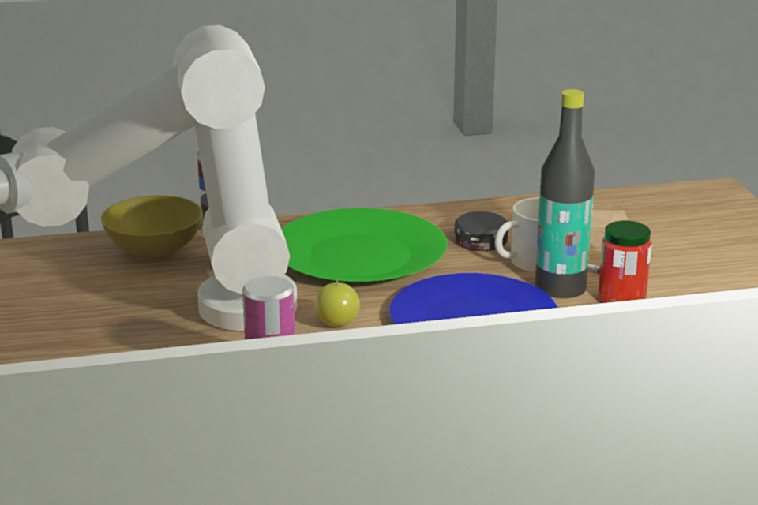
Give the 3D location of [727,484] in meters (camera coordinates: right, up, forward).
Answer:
(0.396, -0.264, 1.542)

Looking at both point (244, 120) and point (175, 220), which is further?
point (175, 220)

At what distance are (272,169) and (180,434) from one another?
2944 mm

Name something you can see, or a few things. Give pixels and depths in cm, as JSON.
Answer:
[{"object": "jar", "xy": [624, 262], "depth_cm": 190.5}, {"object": "bowl", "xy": [152, 222], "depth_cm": 217.5}]

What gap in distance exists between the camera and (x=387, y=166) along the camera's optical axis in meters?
4.296

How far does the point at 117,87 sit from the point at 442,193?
60.51 inches

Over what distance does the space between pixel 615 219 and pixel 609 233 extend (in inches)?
9.31

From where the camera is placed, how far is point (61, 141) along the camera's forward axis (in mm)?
1865

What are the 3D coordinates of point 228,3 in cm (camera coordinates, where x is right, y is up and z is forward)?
(-67.3, 111.4, 607.1)

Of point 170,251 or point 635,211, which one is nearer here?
point 170,251

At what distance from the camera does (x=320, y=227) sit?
2.171m

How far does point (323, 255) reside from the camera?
209.8 centimetres

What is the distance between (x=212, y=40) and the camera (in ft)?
5.753

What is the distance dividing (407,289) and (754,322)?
2.060ft

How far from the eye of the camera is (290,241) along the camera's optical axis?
211.6 cm

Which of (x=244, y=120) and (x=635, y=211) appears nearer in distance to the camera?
(x=244, y=120)

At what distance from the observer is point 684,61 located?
5.295m

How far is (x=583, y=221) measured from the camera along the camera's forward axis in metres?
1.929
